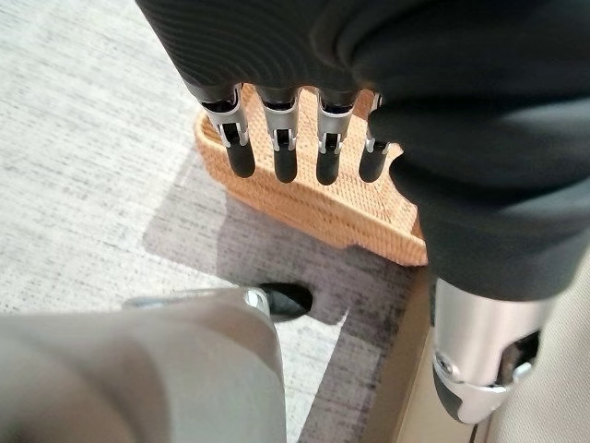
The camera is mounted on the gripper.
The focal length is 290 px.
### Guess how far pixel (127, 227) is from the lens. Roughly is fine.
20 inches

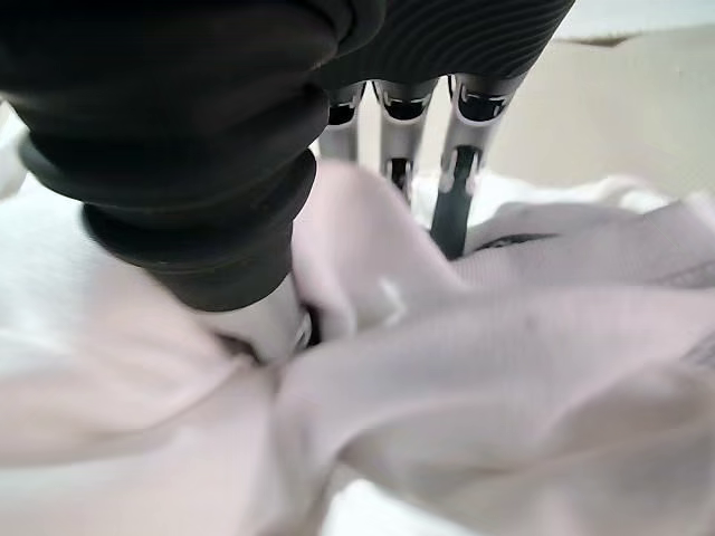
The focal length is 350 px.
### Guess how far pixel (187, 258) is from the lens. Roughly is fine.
2 inches

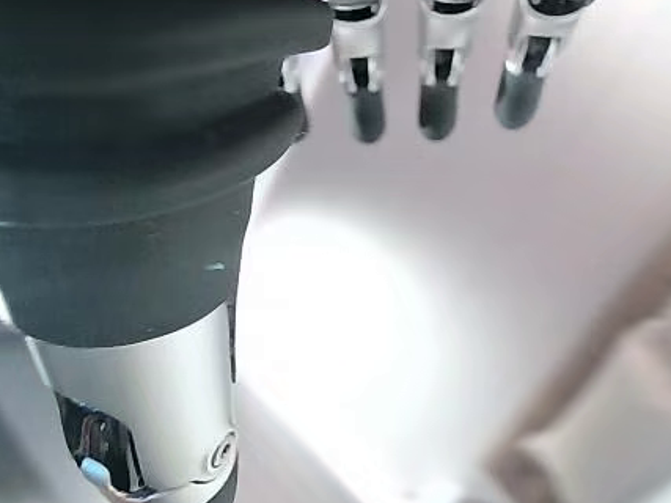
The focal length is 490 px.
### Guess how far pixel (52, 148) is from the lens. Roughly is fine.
2 inches

